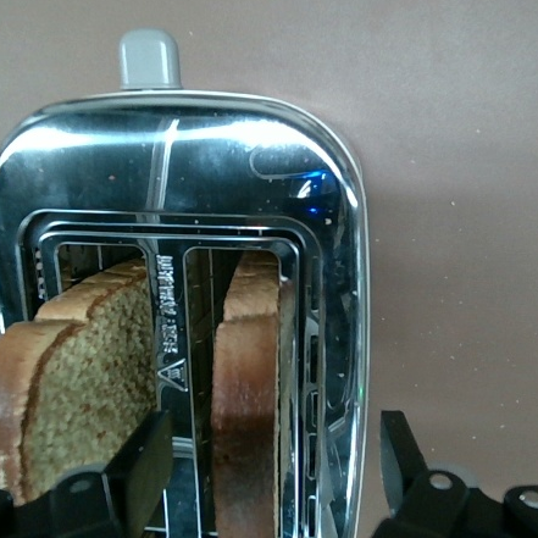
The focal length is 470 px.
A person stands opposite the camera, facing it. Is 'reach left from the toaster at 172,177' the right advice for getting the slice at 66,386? no
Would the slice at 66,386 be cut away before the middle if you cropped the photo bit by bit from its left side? yes
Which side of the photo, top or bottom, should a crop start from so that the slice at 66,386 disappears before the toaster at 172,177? bottom
